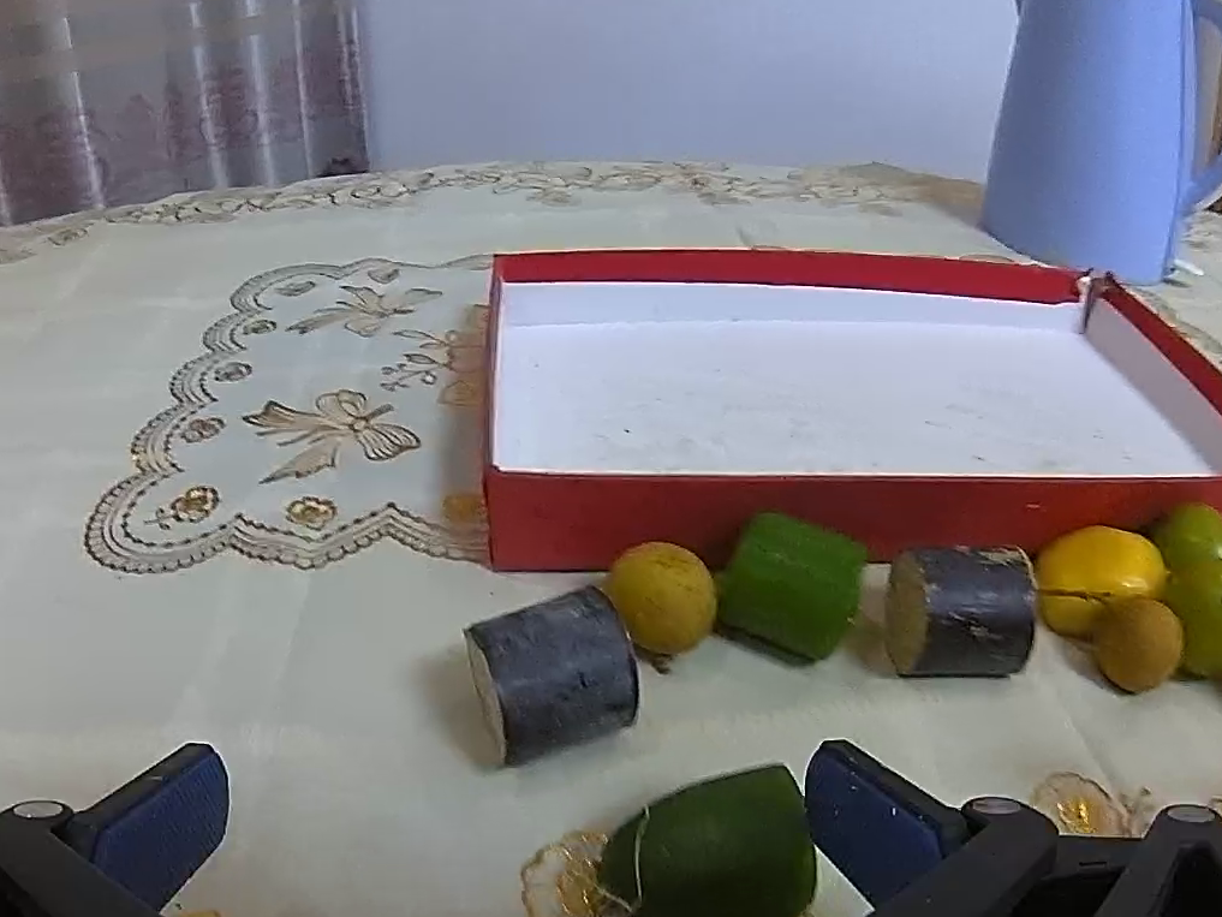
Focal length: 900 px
### Image-space vertical direction needed to move the green chunk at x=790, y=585 onto the red box at x=662, y=396: up or down?
A) down
B) up
B)

### In the displayed image, does the green cut fruit at x=716, y=857 lie down or up relative to the green chunk?
A) up
B) down
B)

### Is the width of the green chunk smaller than 2.2 inches?
A) Yes
B) No
A)

### From the red box at x=662, y=396, is the small yellow fruit at x=662, y=590 down or up in the frame?
A) up
B) down
B)

### So to get the small yellow fruit at x=662, y=590 to the red box at x=662, y=396, are we moving it closer to the camera or farther from the camera?
A) farther
B) closer
A)

### Depth check: is the green chunk closer to or farther from the camera than the red box at x=662, y=396 is? Pick closer or farther.
A) farther
B) closer
B)

